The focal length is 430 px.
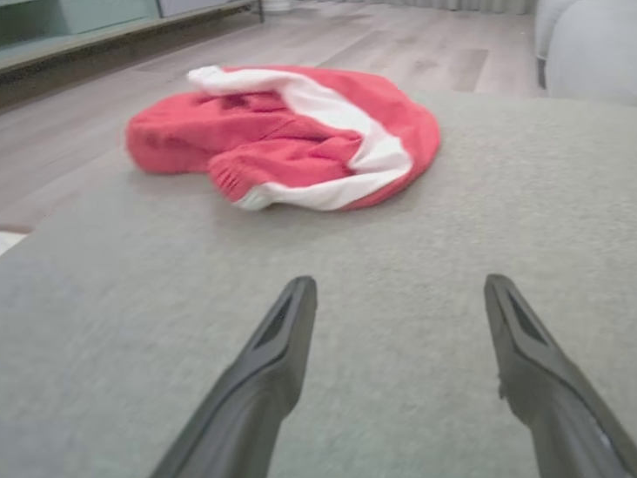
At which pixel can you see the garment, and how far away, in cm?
(293, 136), 29.2 cm

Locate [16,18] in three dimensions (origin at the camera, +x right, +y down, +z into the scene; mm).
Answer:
(-1067, -785, 1700)

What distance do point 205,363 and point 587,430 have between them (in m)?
0.15

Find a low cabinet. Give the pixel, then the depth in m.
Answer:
[14, 2], 1.576 m

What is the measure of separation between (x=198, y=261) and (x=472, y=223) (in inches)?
5.77

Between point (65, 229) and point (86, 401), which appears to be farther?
point (65, 229)

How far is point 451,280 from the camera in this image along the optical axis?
0.19 meters

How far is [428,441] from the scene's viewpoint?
143 mm

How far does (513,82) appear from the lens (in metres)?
1.68

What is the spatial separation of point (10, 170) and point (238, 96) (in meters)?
1.22

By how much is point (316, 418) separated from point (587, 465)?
116 millimetres

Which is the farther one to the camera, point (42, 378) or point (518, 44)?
point (518, 44)

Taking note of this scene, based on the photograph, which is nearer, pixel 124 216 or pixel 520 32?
pixel 124 216

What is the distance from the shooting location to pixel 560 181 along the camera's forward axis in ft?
0.80

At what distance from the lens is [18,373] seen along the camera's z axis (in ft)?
0.65

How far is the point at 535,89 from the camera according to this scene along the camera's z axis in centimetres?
158.6

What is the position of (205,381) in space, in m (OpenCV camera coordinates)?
(-0.044, 0.057, 0.178)

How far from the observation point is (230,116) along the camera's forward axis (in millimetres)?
290

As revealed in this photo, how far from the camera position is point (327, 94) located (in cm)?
29.3
